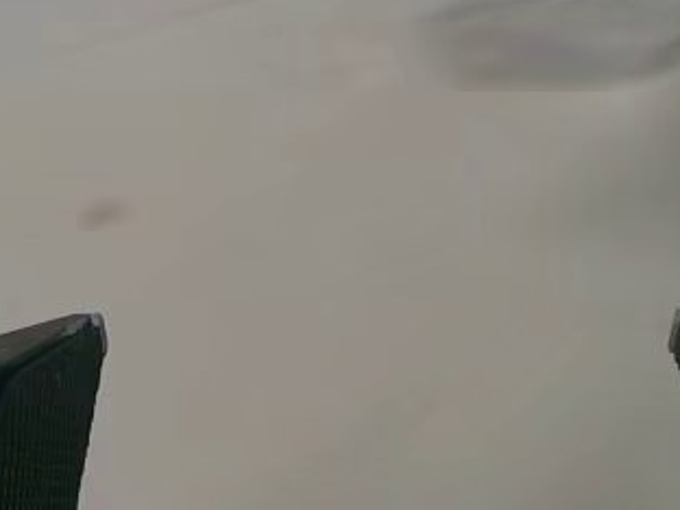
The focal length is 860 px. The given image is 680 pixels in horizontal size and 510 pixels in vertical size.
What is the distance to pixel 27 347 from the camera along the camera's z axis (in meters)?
0.082

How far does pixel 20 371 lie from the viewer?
0.249 ft

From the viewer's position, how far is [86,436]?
0.304 ft

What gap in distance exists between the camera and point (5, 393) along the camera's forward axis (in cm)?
7.2

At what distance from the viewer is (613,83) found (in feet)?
0.996

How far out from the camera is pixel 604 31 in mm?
321
